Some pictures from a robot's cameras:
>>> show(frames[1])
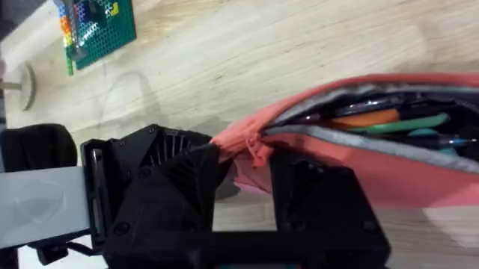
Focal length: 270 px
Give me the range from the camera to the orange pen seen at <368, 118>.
19.7 centimetres
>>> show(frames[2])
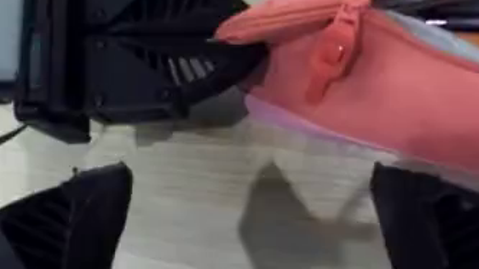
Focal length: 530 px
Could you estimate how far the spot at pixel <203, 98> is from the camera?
29.0 centimetres
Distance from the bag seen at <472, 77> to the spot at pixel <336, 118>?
8.1 centimetres
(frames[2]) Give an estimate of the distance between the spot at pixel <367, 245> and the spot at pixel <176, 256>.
13.3 centimetres
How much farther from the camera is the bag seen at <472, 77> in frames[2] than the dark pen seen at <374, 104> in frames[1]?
4.3 centimetres
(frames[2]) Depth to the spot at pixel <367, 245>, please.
32.4 centimetres
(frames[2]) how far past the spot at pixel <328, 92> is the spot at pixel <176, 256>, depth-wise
8.0 centimetres
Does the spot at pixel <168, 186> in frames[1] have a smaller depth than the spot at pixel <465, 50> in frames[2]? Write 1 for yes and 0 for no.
1
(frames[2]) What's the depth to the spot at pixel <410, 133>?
27.0 centimetres
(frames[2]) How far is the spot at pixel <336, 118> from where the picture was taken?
29.7 centimetres
